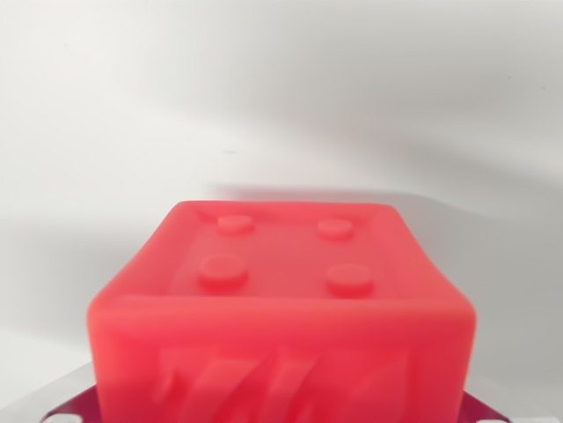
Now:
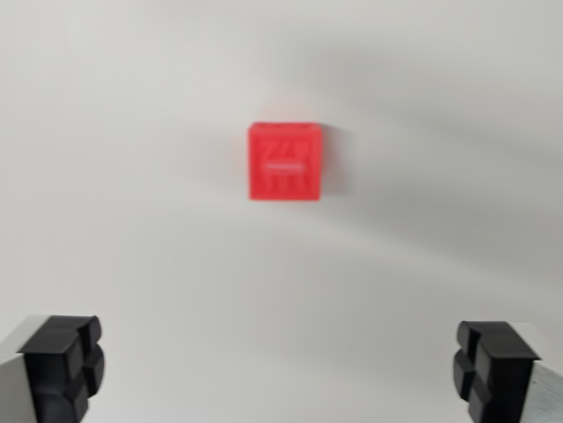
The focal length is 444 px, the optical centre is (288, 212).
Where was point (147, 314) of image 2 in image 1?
out of view
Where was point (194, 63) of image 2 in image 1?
[7, 14]
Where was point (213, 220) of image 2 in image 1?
out of view
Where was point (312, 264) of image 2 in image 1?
out of view
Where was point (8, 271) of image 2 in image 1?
out of view
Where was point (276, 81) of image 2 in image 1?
[261, 69]
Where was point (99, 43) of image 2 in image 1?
out of view
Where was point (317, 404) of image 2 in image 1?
out of view
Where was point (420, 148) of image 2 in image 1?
out of view
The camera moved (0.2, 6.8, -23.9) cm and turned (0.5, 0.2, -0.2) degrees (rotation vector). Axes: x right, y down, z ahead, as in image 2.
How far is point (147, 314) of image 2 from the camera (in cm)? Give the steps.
Match in image 1: out of view, so can't triangulate
Estimated depth: about 41.7 cm
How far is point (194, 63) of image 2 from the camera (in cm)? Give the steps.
Match in image 1: (7, 14)
Lens distortion: small
Without the rotation = (7, 14) rotated by (-0.5, -0.2, 0.2) degrees = (7, 17)
Shift in x = 7 - 194 = -187 px
Pixels from centre = 7 - 288 = -281 px
Depth = (focal length * move right - pixels from centre * move ahead) / shift = (444 * 0.2 - (-281) * (-23.9)) / (-187) = (88.8 - 6715.9) / (-187) = -6627.1 / (-187) = 35.4 cm
